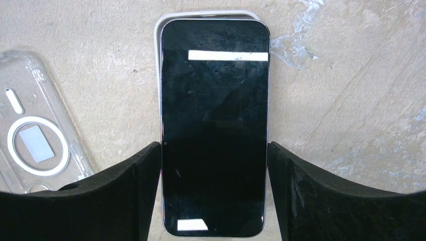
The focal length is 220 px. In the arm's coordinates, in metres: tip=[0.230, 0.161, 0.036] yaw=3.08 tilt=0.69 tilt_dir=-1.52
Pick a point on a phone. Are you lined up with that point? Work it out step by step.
Phone: pixel (213, 100)
Spot straight below the gripper: (214, 146)
Offset right in the image: about 0.000 m
Offset up in the image: about 0.032 m
Image right, in the arm's axes = (cos(yaw), sin(yaw)) = (cos(3.08), sin(3.08)) = (-0.998, 0.062)
Image up, in the arm's axes = (-sin(yaw), cos(yaw)) = (-0.062, -0.998)
Move = offset right * image right + offset up * image up = 0.000 * (-0.998, 0.062) + 0.032 * (-0.062, -0.998) = (-0.002, -0.032) m
Target = tip + move = (0.230, 0.161) + (-0.002, -0.032) = (0.228, 0.129) m
Distance to move = sqrt((-0.002)^2 + (-0.032)^2) = 0.032 m
Lined up (within 0.02 m)? 0.032 >= 0.02, so no
